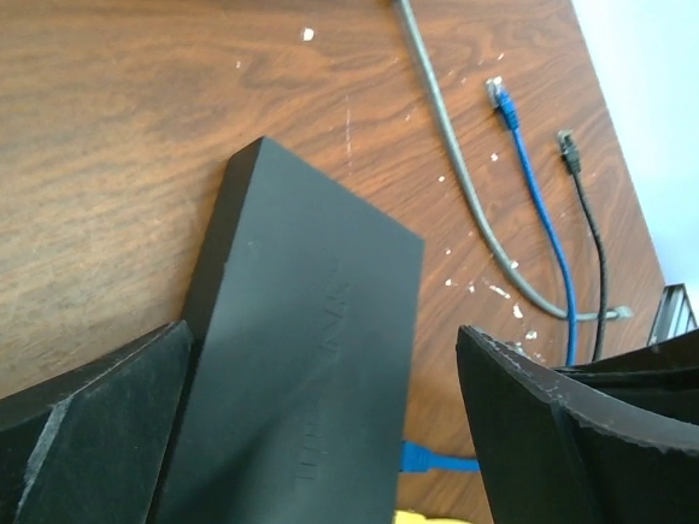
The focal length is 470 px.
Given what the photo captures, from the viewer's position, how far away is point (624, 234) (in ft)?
1.85

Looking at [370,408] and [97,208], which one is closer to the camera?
[97,208]

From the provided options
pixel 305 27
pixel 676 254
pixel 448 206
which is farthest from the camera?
pixel 676 254

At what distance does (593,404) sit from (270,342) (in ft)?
0.34

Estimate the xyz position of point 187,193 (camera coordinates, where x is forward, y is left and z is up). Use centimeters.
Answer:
(17.7, 6.1, 2.6)

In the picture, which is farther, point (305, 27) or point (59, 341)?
point (305, 27)

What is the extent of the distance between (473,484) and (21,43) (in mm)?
289

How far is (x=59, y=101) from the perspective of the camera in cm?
15.1

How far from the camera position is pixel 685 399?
185 mm

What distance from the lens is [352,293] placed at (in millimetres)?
193

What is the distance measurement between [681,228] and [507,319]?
0.51 meters

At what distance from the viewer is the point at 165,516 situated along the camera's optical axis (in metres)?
0.12

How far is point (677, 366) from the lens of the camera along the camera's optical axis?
193 mm

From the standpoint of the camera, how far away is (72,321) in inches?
5.61

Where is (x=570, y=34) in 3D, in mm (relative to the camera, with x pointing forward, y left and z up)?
(564, -269, 277)

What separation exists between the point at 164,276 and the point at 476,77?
29.8 centimetres

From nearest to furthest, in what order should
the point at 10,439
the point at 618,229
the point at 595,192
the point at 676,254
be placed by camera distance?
the point at 10,439 → the point at 595,192 → the point at 618,229 → the point at 676,254

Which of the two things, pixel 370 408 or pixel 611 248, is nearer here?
pixel 370 408

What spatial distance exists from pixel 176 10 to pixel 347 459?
7.46 inches

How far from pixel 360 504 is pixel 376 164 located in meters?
0.17

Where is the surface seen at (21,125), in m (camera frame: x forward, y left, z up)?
(0.142, 0.101, 0.042)

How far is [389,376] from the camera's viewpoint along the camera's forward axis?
199mm

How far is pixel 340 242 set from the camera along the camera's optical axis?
0.19 m
